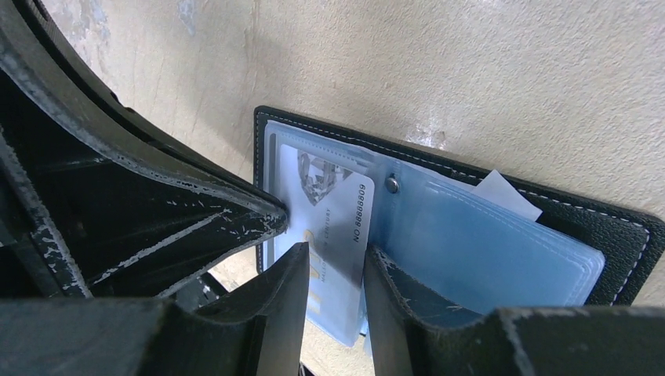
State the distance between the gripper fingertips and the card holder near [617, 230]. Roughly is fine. 10 cm from the fingertips.
